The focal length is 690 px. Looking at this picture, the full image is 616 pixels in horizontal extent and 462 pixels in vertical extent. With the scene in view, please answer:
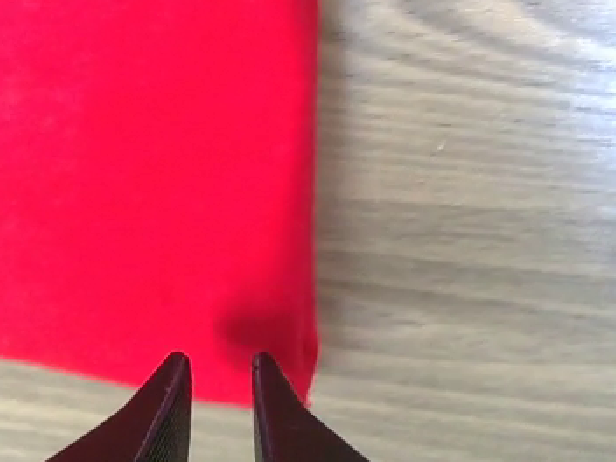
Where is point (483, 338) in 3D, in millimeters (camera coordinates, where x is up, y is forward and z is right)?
(-26, 165, 41)

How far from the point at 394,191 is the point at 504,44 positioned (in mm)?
37

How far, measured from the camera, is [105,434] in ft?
0.315

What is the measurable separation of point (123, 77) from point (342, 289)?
70mm

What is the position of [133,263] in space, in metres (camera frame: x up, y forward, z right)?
(-0.008, 0.165, -0.043)

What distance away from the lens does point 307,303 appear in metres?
0.165

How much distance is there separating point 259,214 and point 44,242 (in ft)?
0.189

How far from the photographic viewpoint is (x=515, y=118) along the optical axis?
14.1 centimetres

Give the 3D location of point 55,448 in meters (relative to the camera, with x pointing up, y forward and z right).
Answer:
(-0.074, 0.222, -0.086)

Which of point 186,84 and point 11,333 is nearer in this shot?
point 186,84

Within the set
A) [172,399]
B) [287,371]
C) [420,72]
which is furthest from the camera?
[287,371]

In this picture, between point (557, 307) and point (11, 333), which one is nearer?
point (557, 307)

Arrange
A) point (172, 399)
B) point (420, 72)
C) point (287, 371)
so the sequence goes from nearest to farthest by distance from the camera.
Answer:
point (172, 399) < point (420, 72) < point (287, 371)

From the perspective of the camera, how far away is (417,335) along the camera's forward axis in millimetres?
169

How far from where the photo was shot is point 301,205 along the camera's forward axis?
15.3 cm

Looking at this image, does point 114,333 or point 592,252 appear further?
point 114,333

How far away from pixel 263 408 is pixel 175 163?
6.4 cm

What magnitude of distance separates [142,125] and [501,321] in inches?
3.64

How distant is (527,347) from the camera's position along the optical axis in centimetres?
16.3

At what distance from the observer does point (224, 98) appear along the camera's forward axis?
143 millimetres

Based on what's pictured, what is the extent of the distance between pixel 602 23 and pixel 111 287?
121 mm

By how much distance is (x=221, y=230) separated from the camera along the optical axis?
157mm

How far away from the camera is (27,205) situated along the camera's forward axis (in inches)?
6.47
